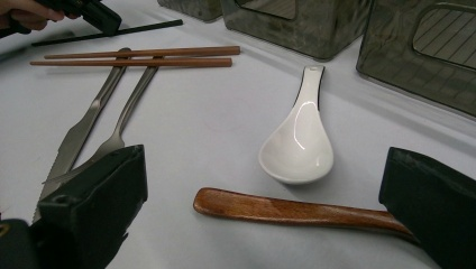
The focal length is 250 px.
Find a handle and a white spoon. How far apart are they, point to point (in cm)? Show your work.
Handle: at (219, 203), depth ≈ 14.0 cm
White spoon: at (296, 154), depth ≈ 14.6 cm
Difference across the image ≈ 5.4 cm
Depth difference = 14.6 - 14.0 = 0.6 cm
Distance = √(difference across the image² + depth difference²) = √(5.4² + 0.6²) = 5.4 cm
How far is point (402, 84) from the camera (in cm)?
17.7
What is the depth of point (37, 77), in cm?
30.3
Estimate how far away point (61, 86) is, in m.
0.277
